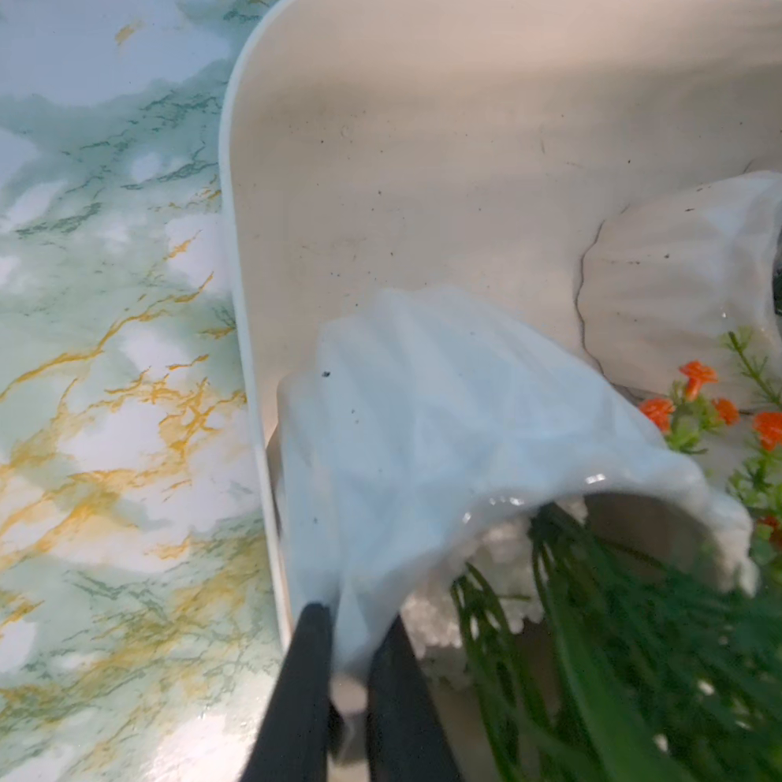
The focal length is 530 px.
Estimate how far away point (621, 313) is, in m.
0.233
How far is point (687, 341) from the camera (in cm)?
20.9
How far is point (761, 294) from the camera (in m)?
0.185
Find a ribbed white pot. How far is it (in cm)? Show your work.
Pixel: (679, 264)
Edges: (709, 184), (726, 395)
Span in pixels = sqrt((726 - 709)^2 + (395 - 184)^2) = 212 px
Real span: about 7.9 cm
Distance = focal length * real span / span in pixels = 530 * 7.9 / 212 = 19.8 cm
